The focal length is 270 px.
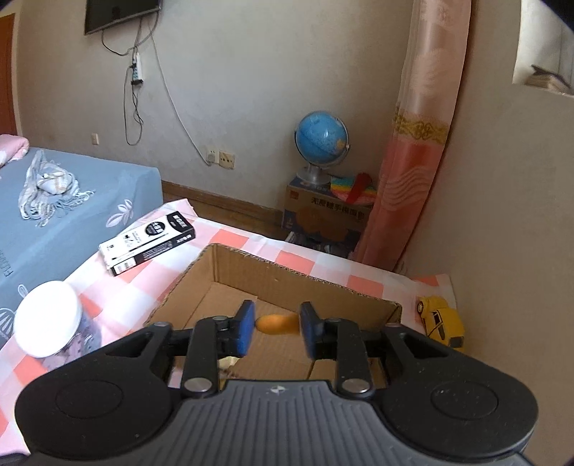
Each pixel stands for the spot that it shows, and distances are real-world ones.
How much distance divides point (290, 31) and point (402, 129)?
0.68 metres

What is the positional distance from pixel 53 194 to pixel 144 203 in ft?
1.06

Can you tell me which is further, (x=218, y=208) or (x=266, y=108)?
(x=218, y=208)

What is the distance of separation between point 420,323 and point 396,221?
479mm

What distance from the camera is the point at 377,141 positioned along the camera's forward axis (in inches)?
39.27

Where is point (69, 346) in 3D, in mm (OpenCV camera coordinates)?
(-216, 103, 197)

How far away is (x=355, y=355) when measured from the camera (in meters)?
0.07

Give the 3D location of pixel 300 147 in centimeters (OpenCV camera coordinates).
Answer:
(8.0, -37.2, 95.4)

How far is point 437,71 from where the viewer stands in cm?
46.1

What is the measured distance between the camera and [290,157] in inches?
46.14

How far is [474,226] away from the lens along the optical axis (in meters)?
0.37

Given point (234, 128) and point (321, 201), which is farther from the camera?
point (234, 128)

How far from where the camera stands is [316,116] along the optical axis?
2.899ft

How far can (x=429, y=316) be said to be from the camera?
310 millimetres

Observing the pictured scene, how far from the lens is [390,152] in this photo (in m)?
0.68

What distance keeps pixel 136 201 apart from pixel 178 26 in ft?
3.10

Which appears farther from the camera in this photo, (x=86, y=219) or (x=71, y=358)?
(x=86, y=219)

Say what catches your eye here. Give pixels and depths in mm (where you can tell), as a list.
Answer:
- blue bed [89,218]: 628 mm
- yellow toy car [441,321]: 286 mm
- pale cream scrap [227,362]
- cardboard box [273,275]: 302 mm
